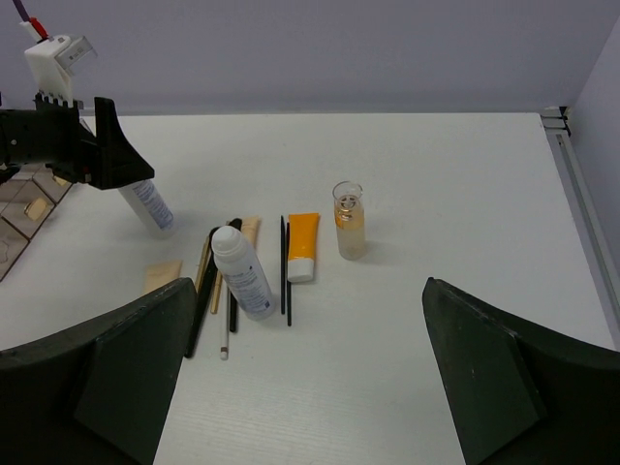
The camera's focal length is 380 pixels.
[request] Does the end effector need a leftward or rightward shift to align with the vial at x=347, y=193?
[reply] right
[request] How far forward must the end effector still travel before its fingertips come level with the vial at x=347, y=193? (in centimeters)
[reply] about 24 centimeters
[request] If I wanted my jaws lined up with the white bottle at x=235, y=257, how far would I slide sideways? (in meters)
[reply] 0.07 meters left
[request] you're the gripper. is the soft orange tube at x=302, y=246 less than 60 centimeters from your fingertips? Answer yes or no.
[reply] yes
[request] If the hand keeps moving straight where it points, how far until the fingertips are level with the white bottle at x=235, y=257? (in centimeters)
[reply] about 15 centimeters
